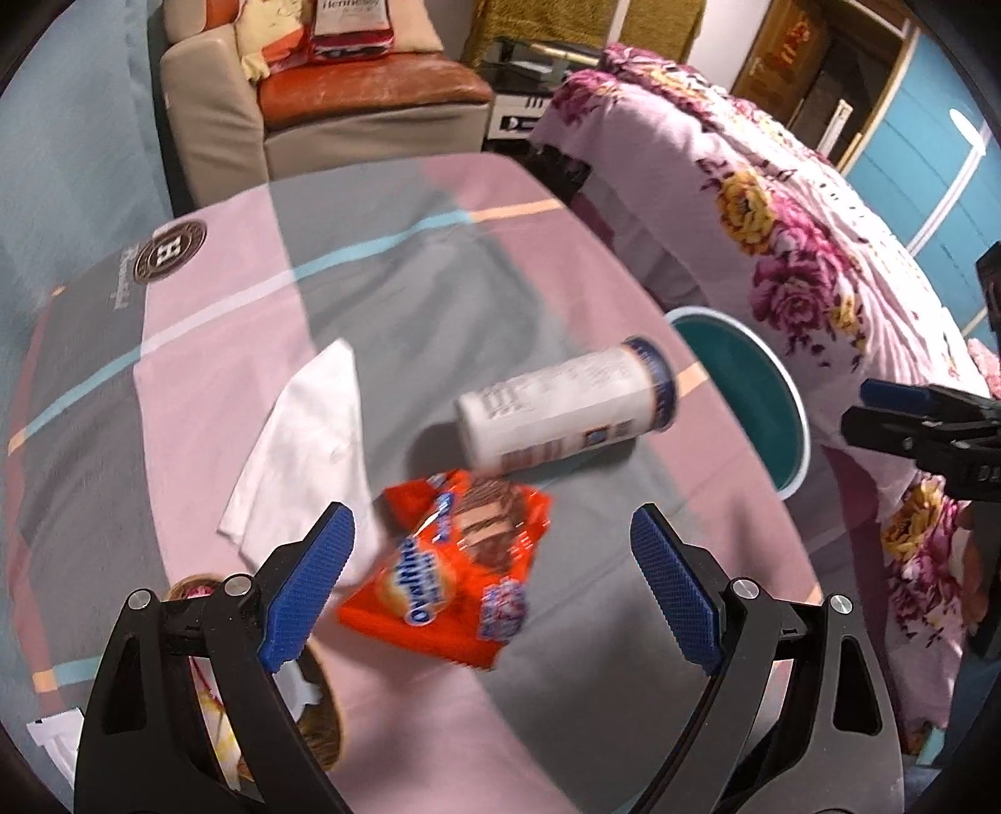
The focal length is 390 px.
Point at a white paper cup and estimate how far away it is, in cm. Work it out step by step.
Position in the image: (566, 411)
Opposite edges: (555, 365), (580, 453)
Apparent span = √((580 - 555)² + (453 - 365)²) = 91 px
Real span ≈ 4.4 cm
Depth = focal length × real span / apparent span = 390 × 4.4 / 91 = 18.9 cm
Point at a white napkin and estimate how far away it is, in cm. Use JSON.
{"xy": [310, 438], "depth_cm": 18.3}
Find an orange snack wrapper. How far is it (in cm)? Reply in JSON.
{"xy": [448, 566], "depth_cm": 13.1}
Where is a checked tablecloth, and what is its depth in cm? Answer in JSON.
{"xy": [207, 350], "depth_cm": 20.0}
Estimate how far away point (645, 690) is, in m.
0.15
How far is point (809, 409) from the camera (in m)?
0.36
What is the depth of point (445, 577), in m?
0.13
